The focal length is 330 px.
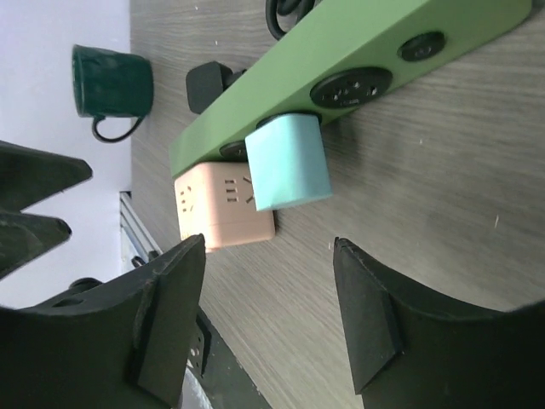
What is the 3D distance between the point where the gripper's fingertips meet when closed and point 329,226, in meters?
0.070

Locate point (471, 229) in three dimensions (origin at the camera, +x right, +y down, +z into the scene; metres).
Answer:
(0.084, 0.011, 0.140)

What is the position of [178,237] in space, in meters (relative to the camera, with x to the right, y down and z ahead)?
(-0.123, 0.043, 0.430)

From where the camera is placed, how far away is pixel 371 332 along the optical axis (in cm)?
9.1

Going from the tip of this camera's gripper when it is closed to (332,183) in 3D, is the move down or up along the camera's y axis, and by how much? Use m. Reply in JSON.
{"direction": "up", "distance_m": 0.030}

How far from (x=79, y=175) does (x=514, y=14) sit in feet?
0.873

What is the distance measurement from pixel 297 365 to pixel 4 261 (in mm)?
200

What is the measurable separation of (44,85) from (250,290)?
0.489 meters

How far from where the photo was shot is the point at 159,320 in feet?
0.301

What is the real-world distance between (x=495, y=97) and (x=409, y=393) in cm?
11.4

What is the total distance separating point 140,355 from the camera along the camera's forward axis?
0.079 meters

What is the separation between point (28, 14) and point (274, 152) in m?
0.536

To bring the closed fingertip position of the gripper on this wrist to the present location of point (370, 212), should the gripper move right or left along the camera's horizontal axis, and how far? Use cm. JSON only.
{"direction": "right", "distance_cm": 5.5}

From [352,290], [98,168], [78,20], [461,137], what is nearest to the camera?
[352,290]

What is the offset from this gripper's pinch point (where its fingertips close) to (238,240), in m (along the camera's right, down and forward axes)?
(-0.022, 0.007, 0.079)

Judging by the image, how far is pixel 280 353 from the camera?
0.883ft

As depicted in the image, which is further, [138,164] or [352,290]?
[138,164]

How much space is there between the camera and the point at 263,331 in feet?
0.939

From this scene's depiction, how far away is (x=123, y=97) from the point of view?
0.421 metres

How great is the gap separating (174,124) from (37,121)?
0.304 meters

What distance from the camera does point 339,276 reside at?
133 millimetres

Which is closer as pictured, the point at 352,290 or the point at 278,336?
the point at 352,290

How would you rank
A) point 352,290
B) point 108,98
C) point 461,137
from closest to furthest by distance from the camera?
point 352,290 < point 461,137 < point 108,98

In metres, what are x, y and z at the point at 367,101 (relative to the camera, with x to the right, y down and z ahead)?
(0.045, -0.049, 0.160)

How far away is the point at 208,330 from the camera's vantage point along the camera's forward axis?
1.253 ft

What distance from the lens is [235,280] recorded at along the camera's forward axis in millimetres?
317

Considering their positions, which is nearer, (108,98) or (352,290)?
(352,290)
